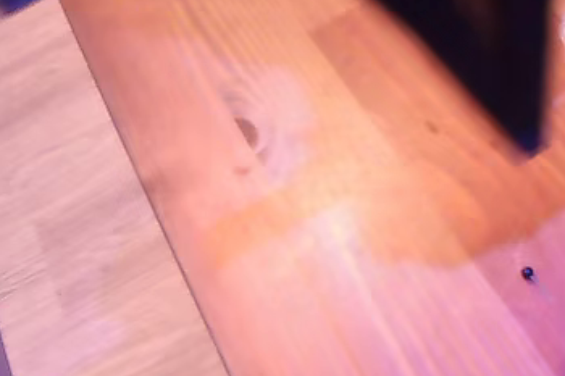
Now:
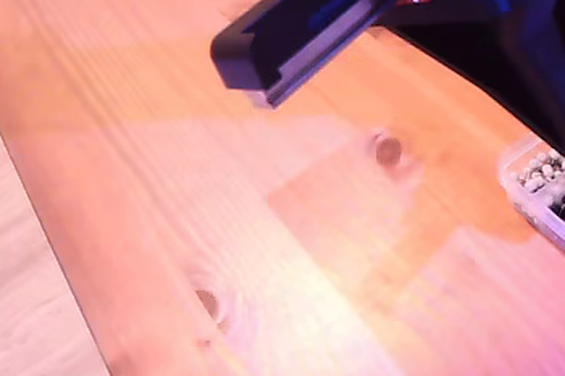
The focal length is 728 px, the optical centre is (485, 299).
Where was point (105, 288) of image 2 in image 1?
[141, 106]
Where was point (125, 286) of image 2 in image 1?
[161, 107]
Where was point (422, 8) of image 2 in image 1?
moved
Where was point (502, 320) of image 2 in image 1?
[548, 179]
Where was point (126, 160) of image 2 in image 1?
out of view
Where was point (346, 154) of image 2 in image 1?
out of view
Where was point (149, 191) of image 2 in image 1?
[188, 13]
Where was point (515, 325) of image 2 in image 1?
[561, 185]
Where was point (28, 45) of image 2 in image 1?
out of view
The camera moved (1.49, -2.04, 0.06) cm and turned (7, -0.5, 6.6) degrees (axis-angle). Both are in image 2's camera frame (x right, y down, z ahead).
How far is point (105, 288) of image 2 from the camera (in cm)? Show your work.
Match in image 1: (141, 106)
Lens distortion: small
Corrected for the turn = (141, 106) rotated by (-7, 0.5, -6.6) degrees = (142, 238)
Shift in y = 238 - 288 = -50 px
Pixels from centre = 238 - 299 = -61 px
Depth = (focal length × move down - pixels from centre × move ahead) / shift = (728 × (-2.04) - (-61) × 0.06) / (-50) = (-1485.12 - (-3.66)) / (-50) = -1481.46 / (-50) = 29.6 cm
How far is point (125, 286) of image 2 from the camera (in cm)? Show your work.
Match in image 1: (161, 107)
Lens distortion: small
Corrected for the turn = (161, 107) rotated by (-7, 0.5, -6.6) degrees = (161, 237)
Shift in y = 237 - 286 = -49 px
Pixels from centre = 237 - 299 = -62 px
Depth = (focal length × move down - pixels from centre × move ahead) / shift = (728 × (-2.04) - (-62) × 0.06) / (-49) = (-1485.12 - (-3.72)) / (-49) = -1481.4 / (-49) = 30.2 cm
